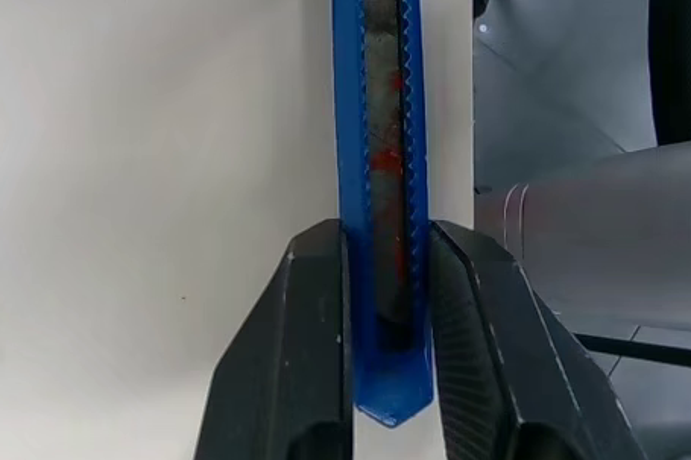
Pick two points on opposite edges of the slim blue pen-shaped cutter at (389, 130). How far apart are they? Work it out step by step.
Physical size ~ 1.4 cm
Endpoints: (337, 132), (423, 129)
Size in pixels = sqrt((423 - 337)**2 + (132 - 129)**2) = 86 px
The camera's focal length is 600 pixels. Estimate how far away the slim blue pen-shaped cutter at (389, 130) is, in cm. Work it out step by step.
Depth = focal length * physical size / size in pixels = 600 * 1.4 / 86 = 9.8 cm
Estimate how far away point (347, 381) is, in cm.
6.3
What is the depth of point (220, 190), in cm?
11.1
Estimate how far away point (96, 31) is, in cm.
11.3
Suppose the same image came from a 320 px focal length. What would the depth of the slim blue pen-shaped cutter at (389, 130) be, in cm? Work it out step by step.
Depth = focal length * physical size / size in pixels = 320 * 1.4 / 86 = 5.2 cm
